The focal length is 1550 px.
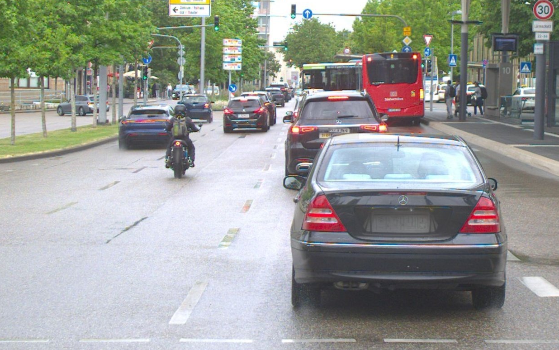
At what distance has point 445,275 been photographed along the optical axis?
11033 millimetres

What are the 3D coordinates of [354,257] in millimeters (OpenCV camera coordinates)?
(539, 585, 11123)

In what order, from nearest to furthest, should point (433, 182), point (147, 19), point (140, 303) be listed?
point (433, 182), point (140, 303), point (147, 19)

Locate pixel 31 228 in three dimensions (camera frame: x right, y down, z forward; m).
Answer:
(-3.16, 0.68, 19.70)

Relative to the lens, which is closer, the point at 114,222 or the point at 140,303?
the point at 140,303

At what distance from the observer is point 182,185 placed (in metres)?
29.1

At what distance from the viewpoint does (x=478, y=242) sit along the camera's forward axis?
1109cm

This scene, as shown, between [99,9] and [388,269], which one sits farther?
[99,9]

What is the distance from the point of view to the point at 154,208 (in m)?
23.4

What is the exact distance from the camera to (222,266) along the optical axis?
15026 millimetres

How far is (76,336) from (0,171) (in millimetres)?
23514

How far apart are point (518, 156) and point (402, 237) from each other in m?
26.0

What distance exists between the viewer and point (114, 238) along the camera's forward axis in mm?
18390

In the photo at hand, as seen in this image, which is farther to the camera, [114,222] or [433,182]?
[114,222]

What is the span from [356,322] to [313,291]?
0.44m

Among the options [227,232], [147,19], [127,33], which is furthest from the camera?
[147,19]

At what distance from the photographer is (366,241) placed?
1112cm

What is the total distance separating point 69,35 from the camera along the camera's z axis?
51067 millimetres

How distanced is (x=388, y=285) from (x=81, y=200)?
15.0 metres

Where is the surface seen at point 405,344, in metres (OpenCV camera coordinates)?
(0.85, 1.13, 10.42)

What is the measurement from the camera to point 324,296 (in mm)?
11811

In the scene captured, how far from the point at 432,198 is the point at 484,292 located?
4.06 feet

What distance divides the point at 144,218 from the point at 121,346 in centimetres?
1126
